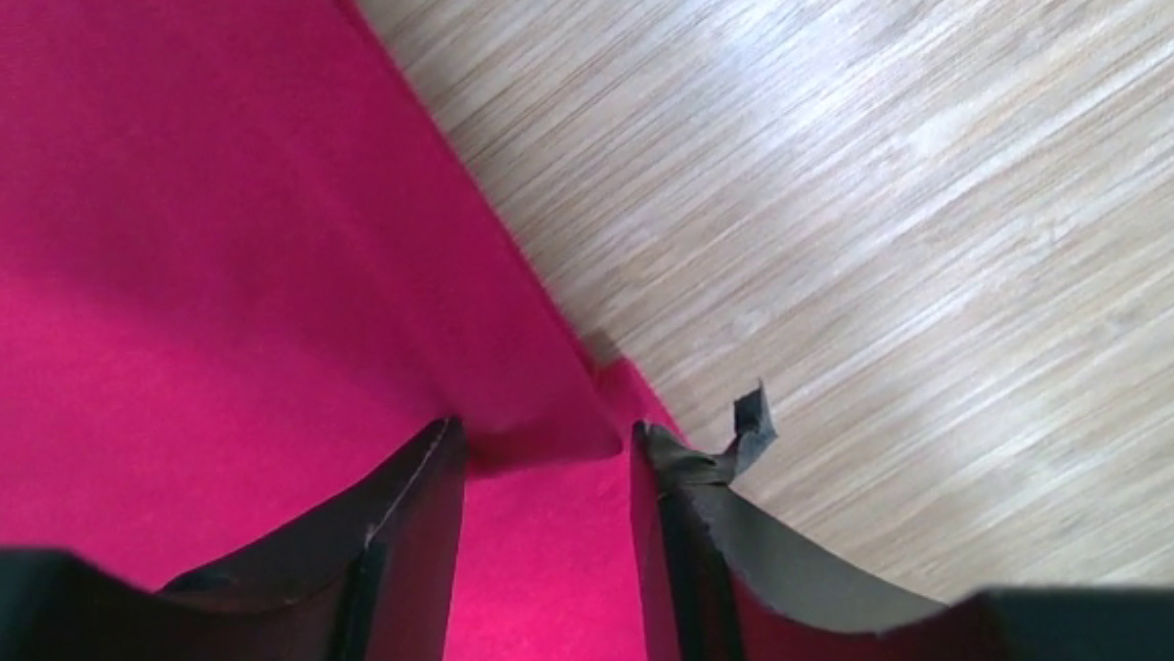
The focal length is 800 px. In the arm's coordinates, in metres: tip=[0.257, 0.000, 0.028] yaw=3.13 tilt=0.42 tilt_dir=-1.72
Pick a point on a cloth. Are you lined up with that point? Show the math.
Cloth: at (209, 267)
Where the gripper would land: (542, 416)
Offset right in the image ~ -0.059 m
Offset up in the image ~ 0.031 m
Image right, in the arm's axes = (cos(yaw), sin(yaw)) = (cos(3.13), sin(3.13)) = (-1.000, 0.012)
Image up, in the arm's axes = (-sin(yaw), cos(yaw)) = (-0.012, -1.000)
Move = offset right * image right + offset up * image up = -0.059 * (-1.000, 0.012) + 0.031 * (-0.012, -1.000) = (0.059, -0.032) m
New position = tip + move = (0.257, 0.000) + (0.059, -0.032) = (0.316, -0.032) m
Length of the move = sqrt(0.059**2 + (-0.032)**2) = 0.067 m
Lined up (within 0.02 m)? 0.067 >= 0.02, so no
